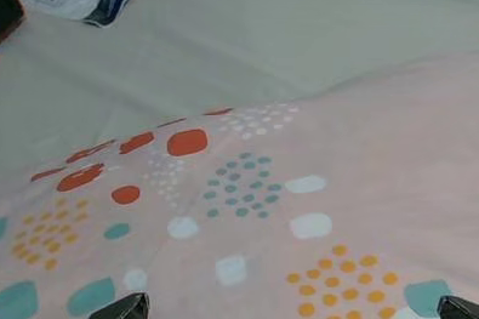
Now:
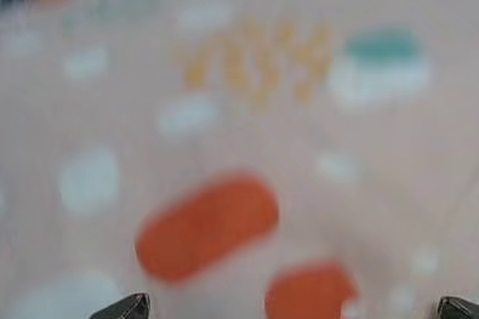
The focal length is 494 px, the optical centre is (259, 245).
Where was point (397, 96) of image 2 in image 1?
out of view
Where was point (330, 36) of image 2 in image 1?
[393, 275]
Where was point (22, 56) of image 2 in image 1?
[184, 245]
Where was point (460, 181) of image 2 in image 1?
out of view
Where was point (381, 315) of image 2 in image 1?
out of view
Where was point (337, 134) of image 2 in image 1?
out of view
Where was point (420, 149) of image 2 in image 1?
out of view
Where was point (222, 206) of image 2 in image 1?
out of view
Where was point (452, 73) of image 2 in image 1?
out of view
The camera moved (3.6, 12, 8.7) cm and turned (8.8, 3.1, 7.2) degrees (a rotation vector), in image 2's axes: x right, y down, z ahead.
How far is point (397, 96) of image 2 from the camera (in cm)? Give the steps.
Match in image 1: out of view, so can't triangulate
Estimated depth ~ 14.8 cm
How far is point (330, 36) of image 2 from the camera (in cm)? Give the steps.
Match in image 1: (393, 275)
Lens distortion: small
Corrected for the turn = (393, 275) rotated by (-8.8, -3.1, -7.2) degrees = (374, 336)
Disparity in y = 336 - 36 = 300 px
Pixels from centre = 336 - 245 = 91 px
Depth = (focal length * move down - pixels from centre * move ahead) / disparity = (494 * 12 - 91 * 8.7) / 300 = (5928 - 791.7) / 300 = 5136.3 / 300 = 17.1 cm
